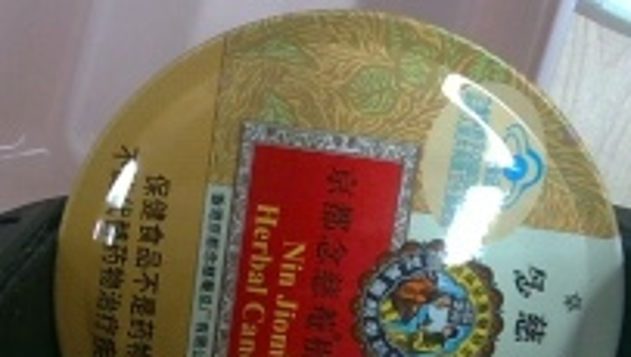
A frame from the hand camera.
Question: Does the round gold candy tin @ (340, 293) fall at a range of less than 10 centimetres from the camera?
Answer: Yep.

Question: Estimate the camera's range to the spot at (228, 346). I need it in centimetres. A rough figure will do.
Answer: 8

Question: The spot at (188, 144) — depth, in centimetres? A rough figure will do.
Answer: 8

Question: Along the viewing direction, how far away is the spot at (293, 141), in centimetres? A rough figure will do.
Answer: 8

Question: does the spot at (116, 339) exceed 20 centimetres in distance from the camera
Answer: Nope.

